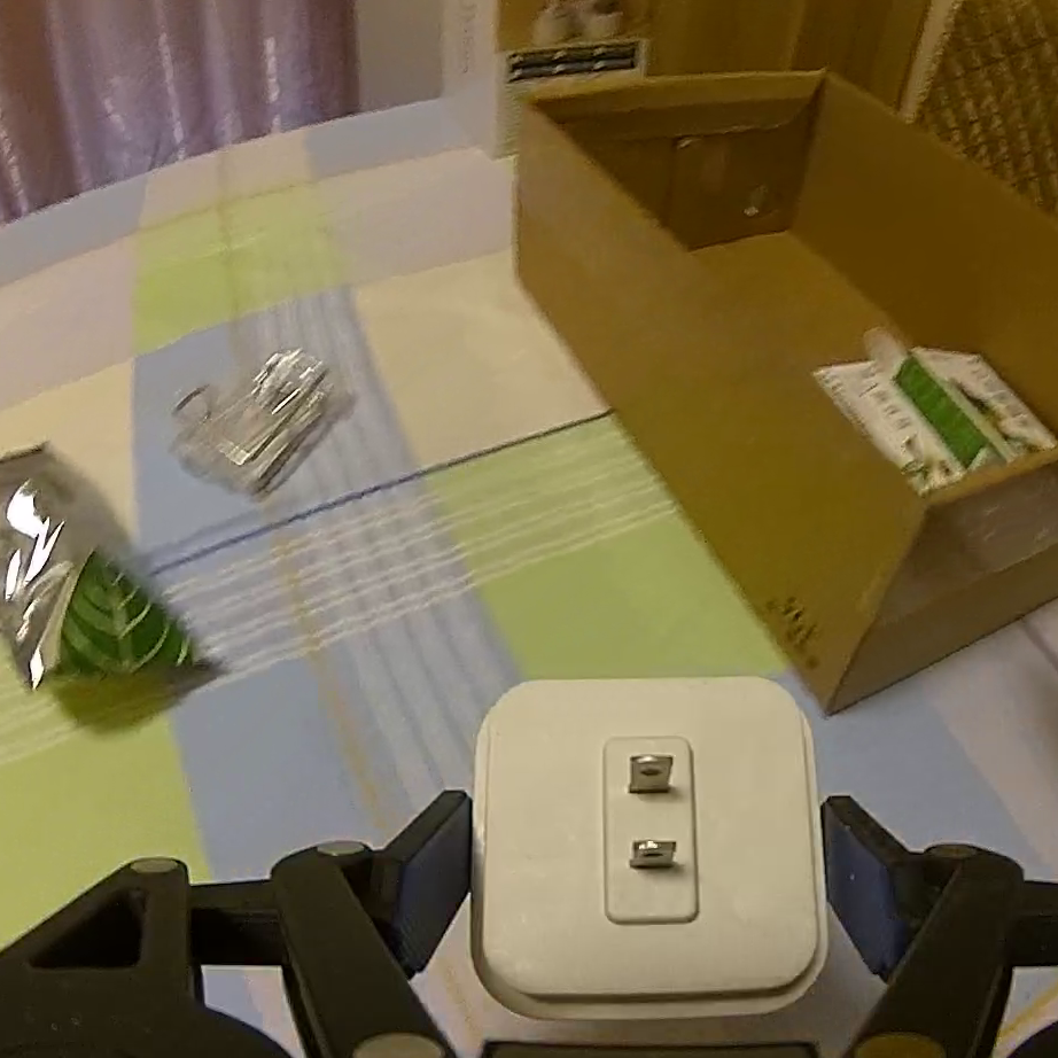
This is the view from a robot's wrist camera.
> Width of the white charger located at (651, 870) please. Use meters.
0.056 m.
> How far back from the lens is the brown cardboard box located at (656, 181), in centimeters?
48.9 cm.
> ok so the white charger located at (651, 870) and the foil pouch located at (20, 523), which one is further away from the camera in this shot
The foil pouch.
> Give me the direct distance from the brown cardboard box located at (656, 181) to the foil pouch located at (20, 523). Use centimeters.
40.9 cm.
